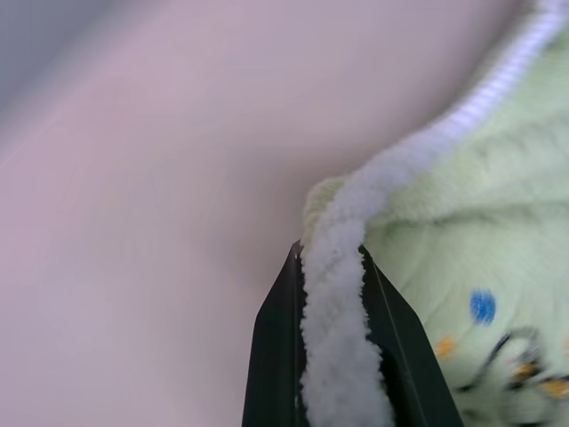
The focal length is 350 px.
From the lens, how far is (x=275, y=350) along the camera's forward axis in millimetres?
63

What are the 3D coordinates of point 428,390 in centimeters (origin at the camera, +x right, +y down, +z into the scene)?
(2.4, 3.0, 5.8)

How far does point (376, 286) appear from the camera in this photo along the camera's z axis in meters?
0.07

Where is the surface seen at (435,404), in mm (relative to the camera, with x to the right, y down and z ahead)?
(25, 31, 57)

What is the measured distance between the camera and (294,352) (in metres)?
0.06

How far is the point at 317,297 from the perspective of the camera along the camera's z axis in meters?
0.07

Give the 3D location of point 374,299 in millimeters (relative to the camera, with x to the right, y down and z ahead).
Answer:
(18, 17, 69)

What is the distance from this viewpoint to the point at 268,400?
0.06 metres

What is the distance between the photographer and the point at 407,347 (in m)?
0.06

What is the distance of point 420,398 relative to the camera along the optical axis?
0.06 m

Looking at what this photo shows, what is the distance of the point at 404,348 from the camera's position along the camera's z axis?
6.3 centimetres

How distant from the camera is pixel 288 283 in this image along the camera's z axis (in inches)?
2.83
